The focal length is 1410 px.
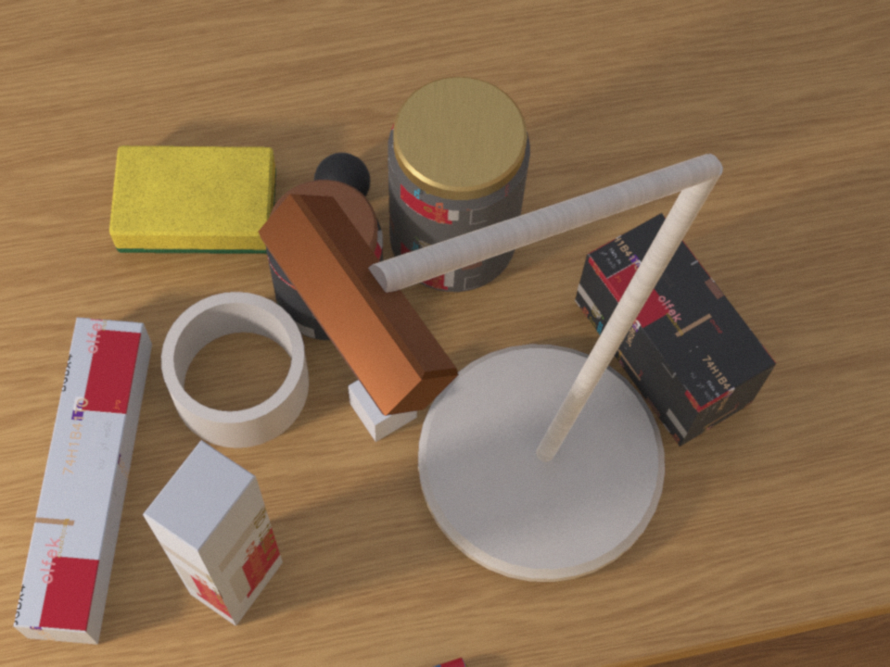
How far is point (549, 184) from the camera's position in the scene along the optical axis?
1.02 meters

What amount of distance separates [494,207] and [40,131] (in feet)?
1.19

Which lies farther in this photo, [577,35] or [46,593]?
[577,35]

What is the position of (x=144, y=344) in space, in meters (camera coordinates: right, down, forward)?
(-0.199, 0.007, 0.937)

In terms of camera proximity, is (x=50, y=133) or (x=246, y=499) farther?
(x=50, y=133)

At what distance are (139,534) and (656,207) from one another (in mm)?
425

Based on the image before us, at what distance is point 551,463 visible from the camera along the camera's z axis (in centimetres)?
91.6

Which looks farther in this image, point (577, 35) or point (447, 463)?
point (577, 35)

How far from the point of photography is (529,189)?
1018 mm

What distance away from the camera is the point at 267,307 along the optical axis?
3.027 ft

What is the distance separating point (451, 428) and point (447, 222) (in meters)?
0.14

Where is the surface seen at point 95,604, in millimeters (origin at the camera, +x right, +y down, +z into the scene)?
(-213, 165, 863)

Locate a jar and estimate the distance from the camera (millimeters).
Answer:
(455,171), 858 millimeters

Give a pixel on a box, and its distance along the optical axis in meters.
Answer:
[84, 483], 0.883 meters

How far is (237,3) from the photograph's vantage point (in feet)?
3.53

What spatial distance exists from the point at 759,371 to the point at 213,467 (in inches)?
13.91

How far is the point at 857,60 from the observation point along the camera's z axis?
107.0cm

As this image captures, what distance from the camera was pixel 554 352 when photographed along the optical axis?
3.109 ft

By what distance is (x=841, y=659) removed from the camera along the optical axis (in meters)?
1.68
